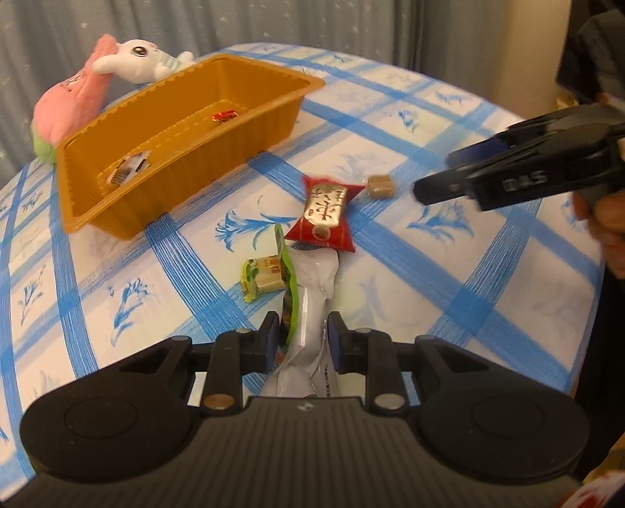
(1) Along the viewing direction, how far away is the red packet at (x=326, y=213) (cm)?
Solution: 19.2 cm
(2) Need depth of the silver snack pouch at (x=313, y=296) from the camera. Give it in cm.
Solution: 14.8 cm
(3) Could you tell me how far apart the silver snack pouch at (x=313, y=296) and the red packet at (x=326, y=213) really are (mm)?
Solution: 66 mm
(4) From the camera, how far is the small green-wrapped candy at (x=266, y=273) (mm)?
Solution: 187 mm
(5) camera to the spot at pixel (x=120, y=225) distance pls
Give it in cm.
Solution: 21.0 cm
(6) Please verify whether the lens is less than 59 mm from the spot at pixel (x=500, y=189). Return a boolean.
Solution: false
